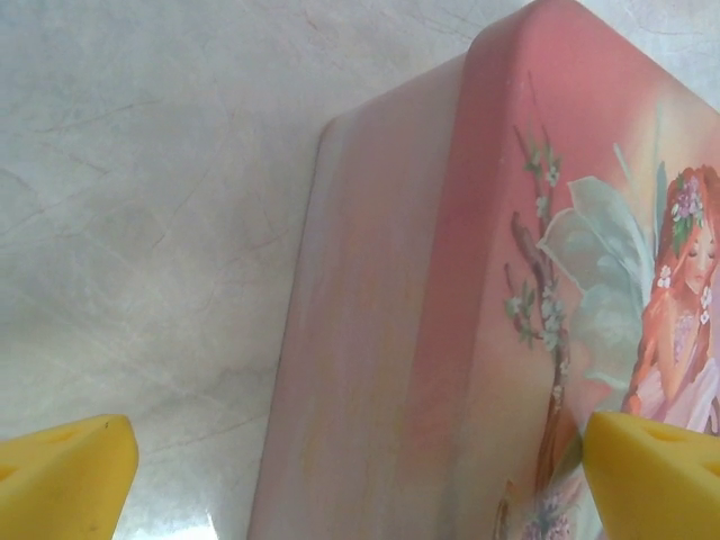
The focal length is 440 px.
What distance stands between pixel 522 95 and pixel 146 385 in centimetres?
12.1

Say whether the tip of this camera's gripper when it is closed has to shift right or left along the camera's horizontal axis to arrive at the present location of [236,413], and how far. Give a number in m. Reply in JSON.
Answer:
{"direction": "left", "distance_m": 0.038}

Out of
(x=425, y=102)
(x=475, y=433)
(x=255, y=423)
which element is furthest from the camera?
(x=255, y=423)

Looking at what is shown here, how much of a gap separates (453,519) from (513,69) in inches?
3.04

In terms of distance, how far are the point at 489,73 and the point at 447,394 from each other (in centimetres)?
5.7

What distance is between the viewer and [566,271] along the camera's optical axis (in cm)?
8.3

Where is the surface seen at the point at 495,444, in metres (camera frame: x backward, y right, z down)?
(-0.078, 0.025, 0.031)

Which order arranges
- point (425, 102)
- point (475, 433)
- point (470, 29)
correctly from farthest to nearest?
point (470, 29) > point (425, 102) > point (475, 433)

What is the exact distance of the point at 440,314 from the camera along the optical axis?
3.20 inches

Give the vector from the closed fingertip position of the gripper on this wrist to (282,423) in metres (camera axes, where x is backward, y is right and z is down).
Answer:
(-0.042, -0.022, 0.011)

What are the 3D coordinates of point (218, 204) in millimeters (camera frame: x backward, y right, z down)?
(-134, -41, -20)

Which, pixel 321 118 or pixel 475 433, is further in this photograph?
pixel 321 118

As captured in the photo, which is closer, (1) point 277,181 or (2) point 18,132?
(2) point 18,132

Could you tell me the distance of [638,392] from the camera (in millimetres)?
98

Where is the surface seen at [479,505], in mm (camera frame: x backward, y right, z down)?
(-77, 22, 41)

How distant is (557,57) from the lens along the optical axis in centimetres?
7.7

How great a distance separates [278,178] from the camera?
0.469 feet

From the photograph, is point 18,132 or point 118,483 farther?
point 18,132

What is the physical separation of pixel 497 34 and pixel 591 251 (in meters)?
0.045

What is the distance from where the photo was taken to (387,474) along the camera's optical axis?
0.085 m

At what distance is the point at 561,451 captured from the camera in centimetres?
8.7

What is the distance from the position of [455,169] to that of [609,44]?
39mm

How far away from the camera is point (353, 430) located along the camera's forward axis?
98 millimetres

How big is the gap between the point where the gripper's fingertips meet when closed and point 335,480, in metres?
0.016

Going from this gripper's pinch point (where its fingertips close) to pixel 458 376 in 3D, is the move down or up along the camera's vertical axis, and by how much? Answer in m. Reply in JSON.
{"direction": "up", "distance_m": 0.017}

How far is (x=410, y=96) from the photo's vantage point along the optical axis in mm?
103

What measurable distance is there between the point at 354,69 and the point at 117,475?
0.455 feet
